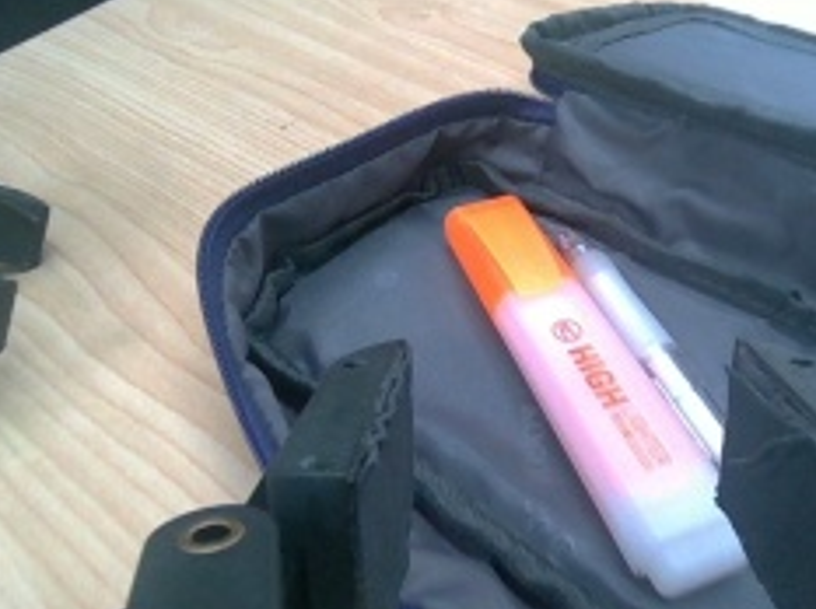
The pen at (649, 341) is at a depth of 18.6 cm.
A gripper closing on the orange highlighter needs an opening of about 2.3 cm.
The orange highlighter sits 15.8 cm from the camera.
